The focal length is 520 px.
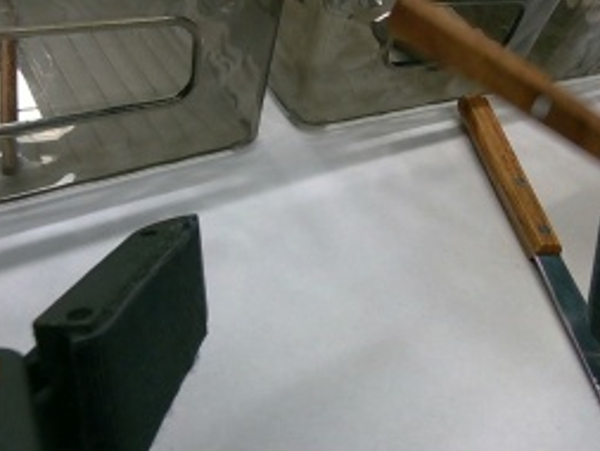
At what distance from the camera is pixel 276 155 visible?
22.0 centimetres

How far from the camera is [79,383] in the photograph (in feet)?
0.22

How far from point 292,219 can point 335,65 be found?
6.7 centimetres

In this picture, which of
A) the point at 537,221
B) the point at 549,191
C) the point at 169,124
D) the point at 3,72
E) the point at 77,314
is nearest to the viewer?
the point at 77,314

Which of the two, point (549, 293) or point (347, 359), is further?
point (549, 293)

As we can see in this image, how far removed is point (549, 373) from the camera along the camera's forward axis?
0.17 metres

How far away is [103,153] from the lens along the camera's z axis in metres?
0.18

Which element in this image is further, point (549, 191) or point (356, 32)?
point (549, 191)

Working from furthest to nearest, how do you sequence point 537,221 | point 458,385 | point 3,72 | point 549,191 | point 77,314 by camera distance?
1. point 549,191
2. point 537,221
3. point 458,385
4. point 3,72
5. point 77,314

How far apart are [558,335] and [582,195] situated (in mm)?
95

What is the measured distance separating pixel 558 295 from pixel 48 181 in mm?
188

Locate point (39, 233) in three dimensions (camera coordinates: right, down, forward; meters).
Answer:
(-0.082, 0.002, 0.174)

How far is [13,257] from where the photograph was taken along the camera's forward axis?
16.6 cm

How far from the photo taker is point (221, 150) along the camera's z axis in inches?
8.38

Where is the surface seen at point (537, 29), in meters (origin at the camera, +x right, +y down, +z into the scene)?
(0.127, -0.105, 0.260)

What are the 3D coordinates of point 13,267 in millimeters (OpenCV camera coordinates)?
(-85, 12, 164)

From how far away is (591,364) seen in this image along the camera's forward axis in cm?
17.5

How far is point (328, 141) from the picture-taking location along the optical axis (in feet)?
0.77

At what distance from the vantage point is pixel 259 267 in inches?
7.11

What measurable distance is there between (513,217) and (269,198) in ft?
0.34

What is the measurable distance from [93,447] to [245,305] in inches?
3.90

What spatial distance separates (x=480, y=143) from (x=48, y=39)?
182 millimetres

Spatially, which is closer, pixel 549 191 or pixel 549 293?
pixel 549 293
